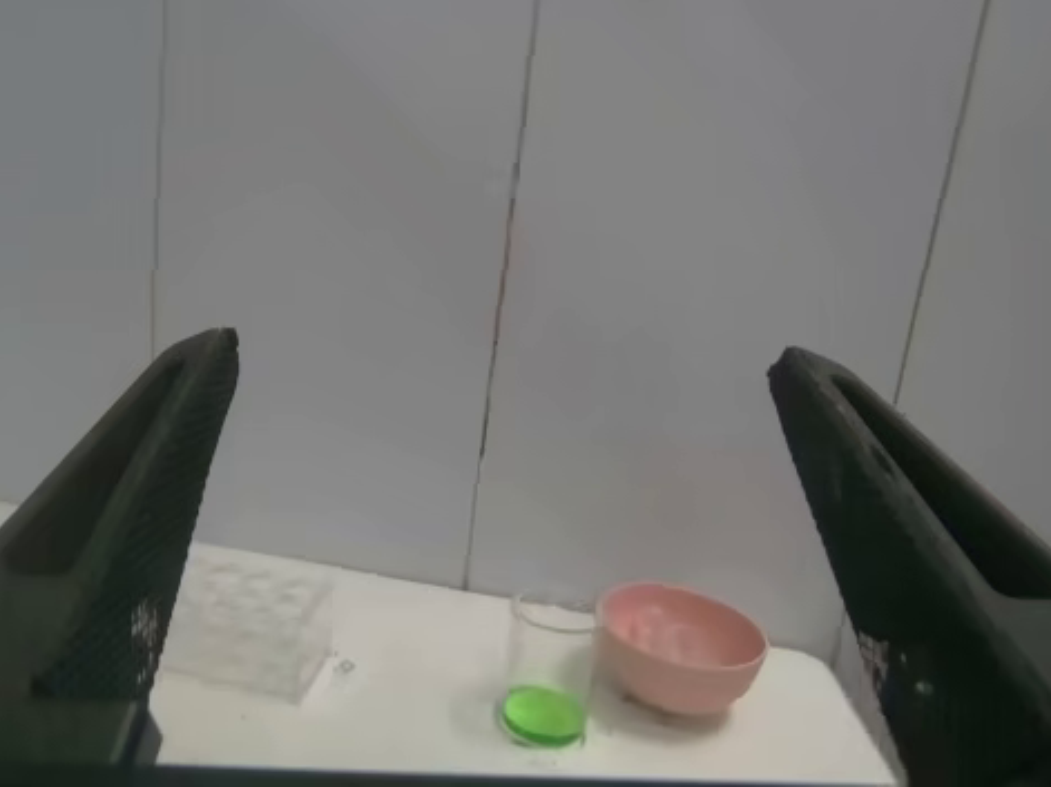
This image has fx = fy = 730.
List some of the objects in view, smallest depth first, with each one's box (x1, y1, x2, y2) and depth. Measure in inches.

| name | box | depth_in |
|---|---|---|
| clear glass cup | [498, 593, 596, 747] | 22.5 |
| green round disc | [500, 687, 587, 747] | 23.1 |
| pink bowl | [598, 582, 768, 716] | 27.5 |

